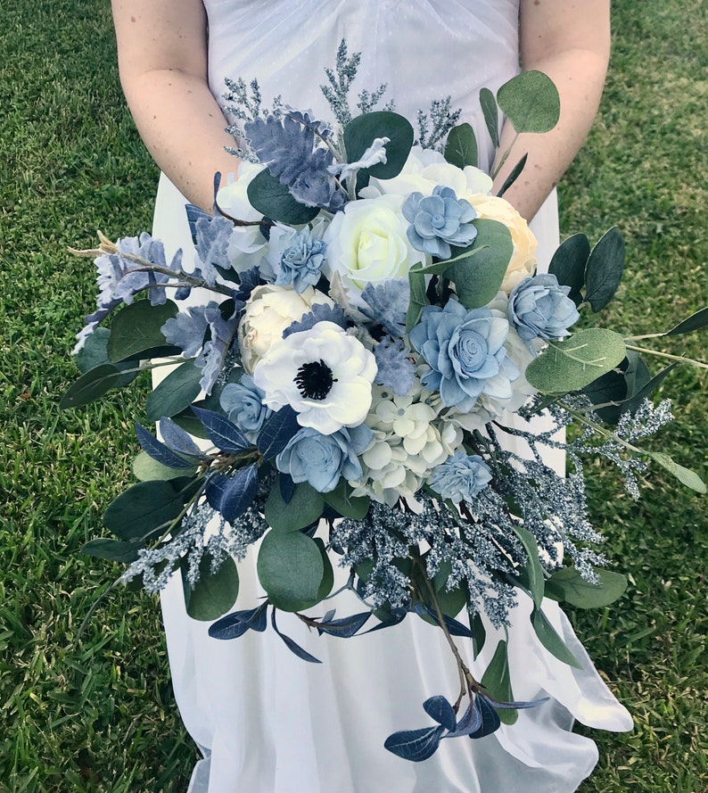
What is the depth value of the blue succulent-shaped flower at pixel column 465, row 354?
A. 830 millimeters B. 3411 millimeters C. 1683 millimeters D. 409 millimeters
A
Quick one: depth of the bridal bouquet?
A. 1409 millimeters B. 872 millimeters
B
If you stretched a string from the bridal bouquet at pixel column 373, row 392 straight to the white anemone flower at pixel column 318, row 377, how long would it be?
A. 27 millimeters B. 42 millimeters C. 17 millimeters D. 66 millimeters
D
Measure how far the white hydrangea cluster at pixel column 404, row 443 and the eucalyptus leaf at pixel column 576, row 360 are from each other.
A. 145 millimeters B. 218 millimeters
A
From where this photo was taken, how far away is the white anemone flower at pixel column 318, row 377?
A. 822 millimeters B. 517 millimeters C. 1305 millimeters
A
What's the camera's distance to the white rose at pixel column 431, row 177?
A. 632 millimeters B. 435 millimeters C. 299 millimeters D. 919 millimeters
D
